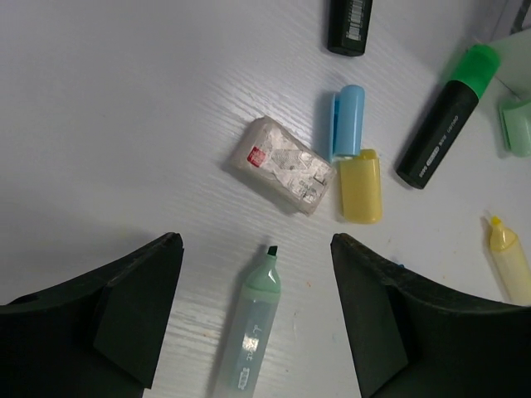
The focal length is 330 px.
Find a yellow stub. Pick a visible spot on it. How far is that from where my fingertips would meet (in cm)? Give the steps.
Where the fingertips would meet: pixel (255, 239), depth ≈ 14.9 cm
Yellow stub: pixel (360, 170), depth ≈ 19.1 cm
Forward = object depth - fingertip depth = 19.1 - 14.9 = 4.2 cm
Right of the fingertips ≈ 6.0 cm
Down from the fingertips ≈ -3.6 cm
Total distance = sqrt(forward^2 + right^2 + down^2) = sqrt(4.2^2 + 6.0^2 + (-3.6)^2) = 8.2 cm
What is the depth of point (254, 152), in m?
0.168
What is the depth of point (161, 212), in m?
0.169
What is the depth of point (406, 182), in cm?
22.3
